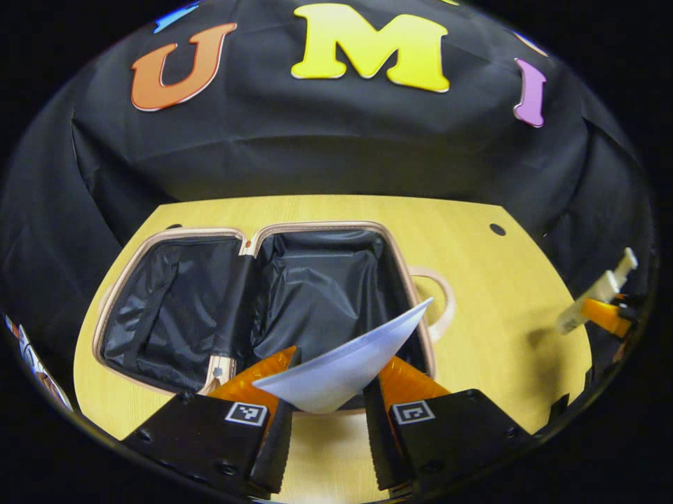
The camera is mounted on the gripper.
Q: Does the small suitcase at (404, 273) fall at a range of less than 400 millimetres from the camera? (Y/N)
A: Y
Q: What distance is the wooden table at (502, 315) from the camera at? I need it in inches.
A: The depth is 12.1 inches.
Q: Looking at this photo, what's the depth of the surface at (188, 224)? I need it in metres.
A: Its depth is about 0.445 metres.
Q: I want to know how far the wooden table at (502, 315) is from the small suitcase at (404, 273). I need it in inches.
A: Estimated: 9.4 inches.
